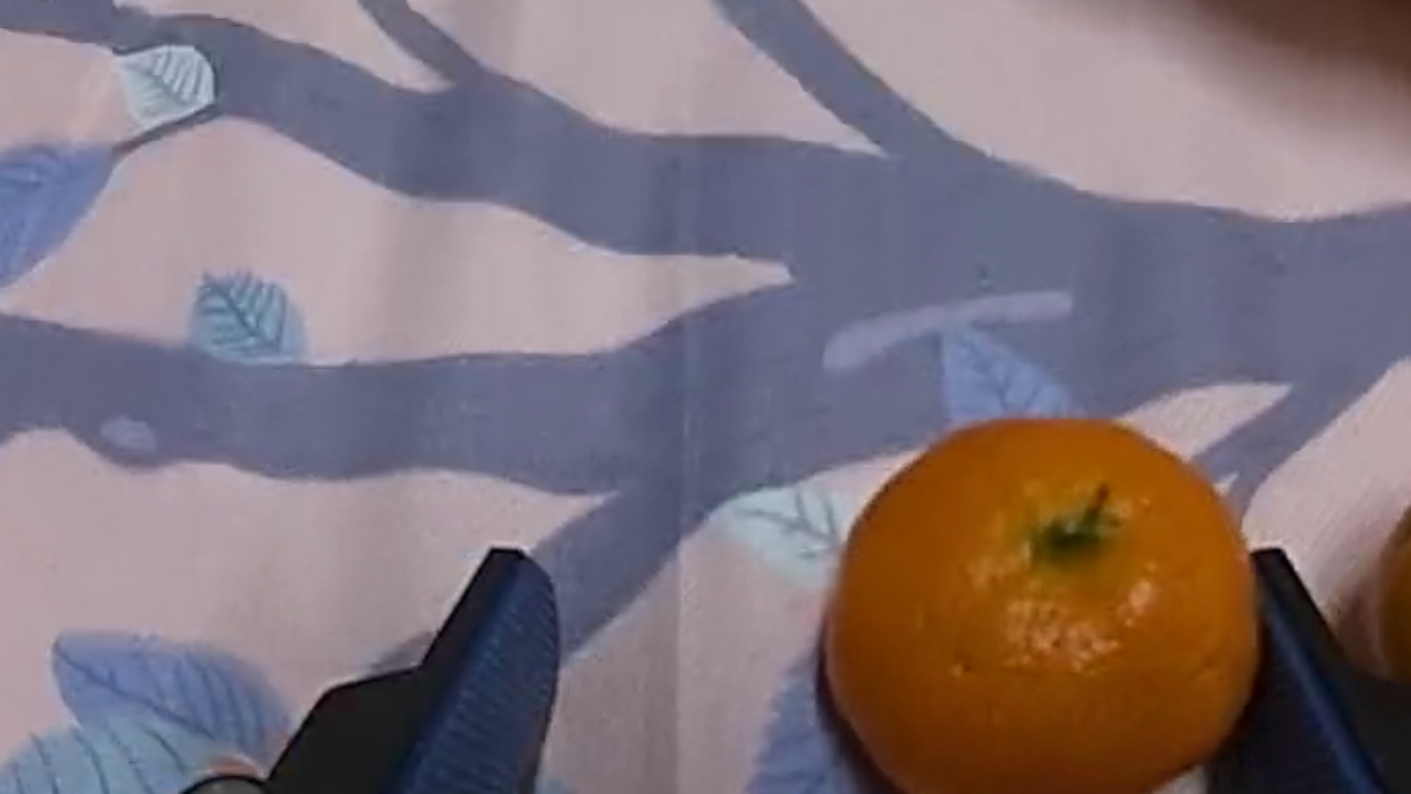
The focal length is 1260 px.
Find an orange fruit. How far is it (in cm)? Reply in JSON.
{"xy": [1044, 592], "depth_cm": 9.8}
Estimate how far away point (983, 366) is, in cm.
14.0
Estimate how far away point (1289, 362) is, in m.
0.141
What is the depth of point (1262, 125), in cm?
16.1
